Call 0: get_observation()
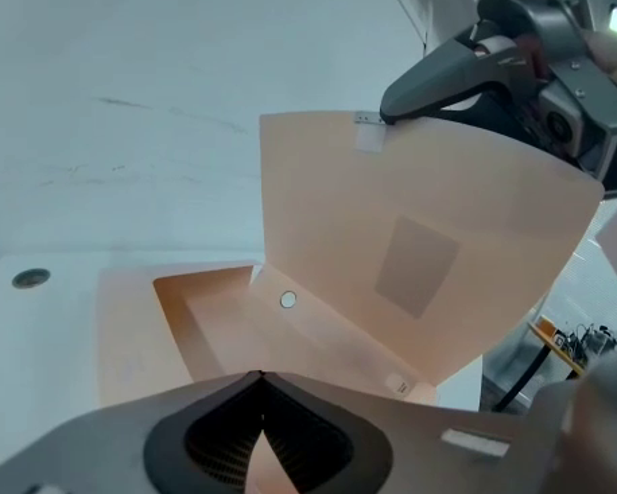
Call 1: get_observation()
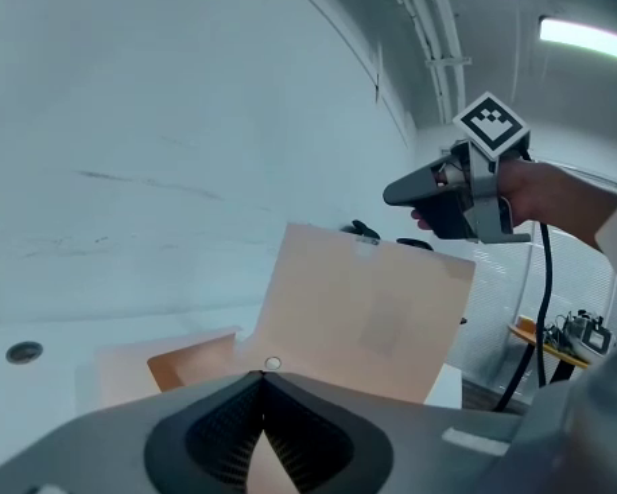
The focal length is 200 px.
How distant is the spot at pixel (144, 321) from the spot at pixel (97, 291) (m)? Looks like 0.129 meters.
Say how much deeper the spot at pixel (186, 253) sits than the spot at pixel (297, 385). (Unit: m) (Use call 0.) Around 0.355 meters deeper.
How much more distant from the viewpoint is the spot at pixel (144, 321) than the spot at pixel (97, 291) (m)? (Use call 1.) Roughly 0.069 meters farther from the camera.
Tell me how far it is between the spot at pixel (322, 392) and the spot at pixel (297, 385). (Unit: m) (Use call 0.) ~0.013 meters
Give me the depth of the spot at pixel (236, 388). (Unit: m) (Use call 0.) I'd estimate 0.075 meters.
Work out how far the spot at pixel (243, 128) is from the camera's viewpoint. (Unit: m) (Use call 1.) I'd estimate 0.539 meters.
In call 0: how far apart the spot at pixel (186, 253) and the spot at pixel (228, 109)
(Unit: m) 0.366 meters
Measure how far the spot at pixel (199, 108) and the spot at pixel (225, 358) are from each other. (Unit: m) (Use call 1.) It comes to 0.591 meters.
